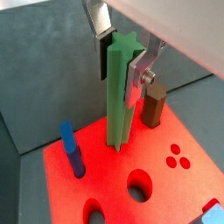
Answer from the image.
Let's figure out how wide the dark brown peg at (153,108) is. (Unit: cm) A gripper closing on the dark brown peg at (153,108) needs an opening of about 3 cm.
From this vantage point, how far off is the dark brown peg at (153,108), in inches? The dark brown peg at (153,108) has a depth from the camera of 8 in.
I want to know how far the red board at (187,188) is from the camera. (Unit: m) From the viewpoint of this photo, the red board at (187,188) is 0.19 m away.
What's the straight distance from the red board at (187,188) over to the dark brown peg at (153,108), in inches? In the real scene, the red board at (187,188) and the dark brown peg at (153,108) are separated by 4 in, point to point.
